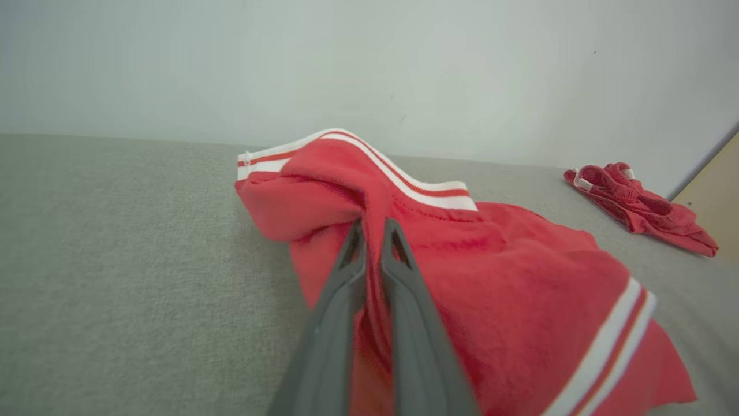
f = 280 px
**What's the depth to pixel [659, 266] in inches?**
11.6 inches

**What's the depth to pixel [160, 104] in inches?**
14.6 inches

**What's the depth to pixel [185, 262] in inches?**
6.2 inches

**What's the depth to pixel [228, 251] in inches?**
6.7 inches

